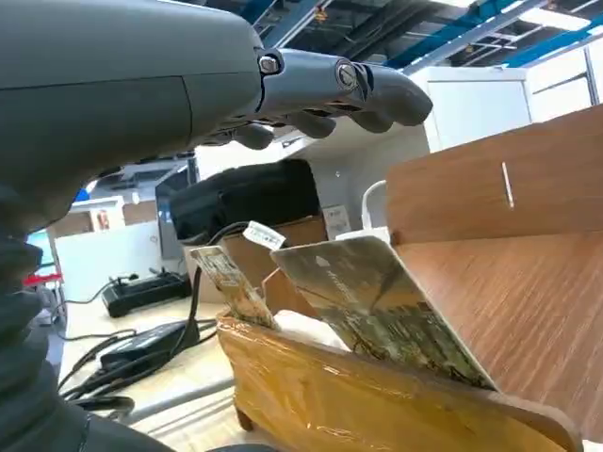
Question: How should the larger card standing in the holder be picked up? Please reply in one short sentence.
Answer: Grip it gently by its edges and lift it straight out without bending it.

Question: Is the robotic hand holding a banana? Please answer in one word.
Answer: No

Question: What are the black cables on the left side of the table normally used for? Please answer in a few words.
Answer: Carrying electrical power or signals.

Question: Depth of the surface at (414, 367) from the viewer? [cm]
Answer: 11.0 centimetres.

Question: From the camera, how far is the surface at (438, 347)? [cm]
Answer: 9.7 centimetres.

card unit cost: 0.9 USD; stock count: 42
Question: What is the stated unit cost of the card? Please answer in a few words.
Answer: 0.9 USD

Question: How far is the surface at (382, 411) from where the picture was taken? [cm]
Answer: 12.0 centimetres.

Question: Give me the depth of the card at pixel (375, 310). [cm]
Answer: 10.4 centimetres.

